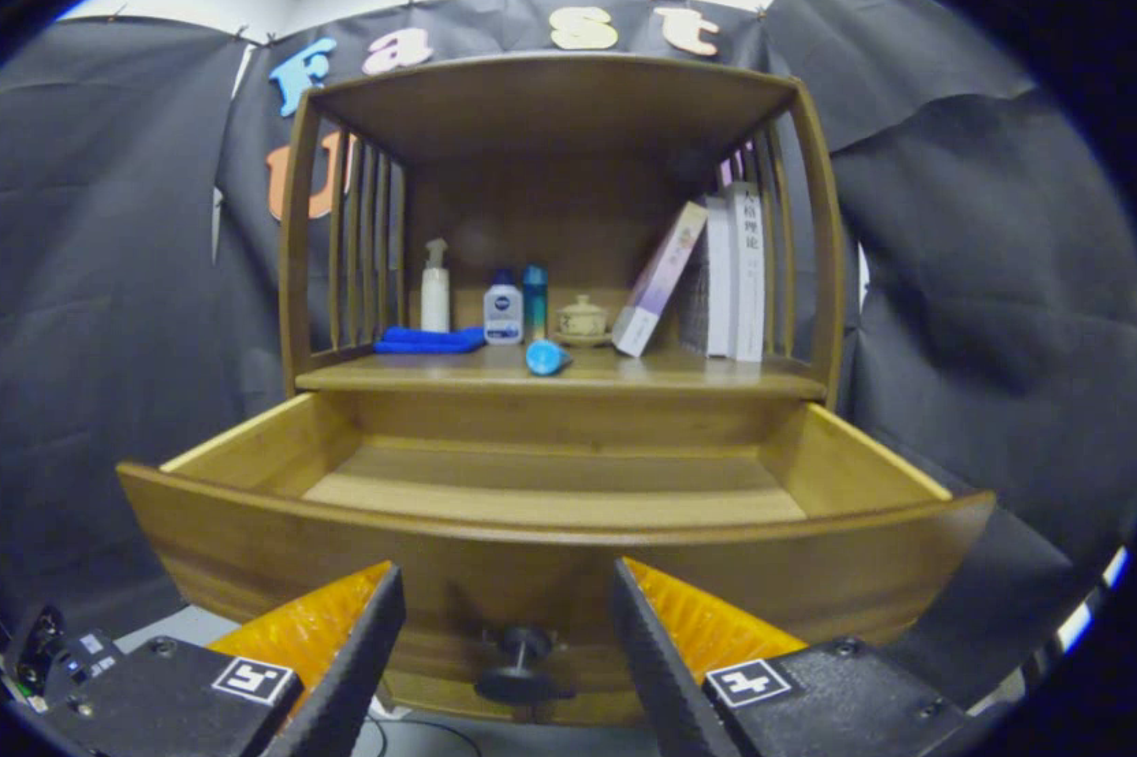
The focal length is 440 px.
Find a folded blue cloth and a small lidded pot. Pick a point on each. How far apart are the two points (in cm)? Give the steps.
Folded blue cloth: pixel (429, 340), depth ≈ 59.3 cm
Small lidded pot: pixel (582, 319), depth ≈ 62.2 cm
Difference in the image plane ≈ 21.8 cm
Depth difference = 62.2 - 59.3 = 2.9 cm
Straight-line distance = sqrt(difference in the image plane^2 + depth difference^2) = sqrt(21.8^2 + 2.9^2) = 22.0 cm
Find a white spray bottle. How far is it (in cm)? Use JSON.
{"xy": [436, 287], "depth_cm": 66.9}
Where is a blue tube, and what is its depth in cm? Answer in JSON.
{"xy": [543, 357], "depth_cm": 38.8}
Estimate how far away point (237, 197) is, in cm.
90.2
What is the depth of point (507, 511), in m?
0.374
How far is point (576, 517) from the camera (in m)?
0.362
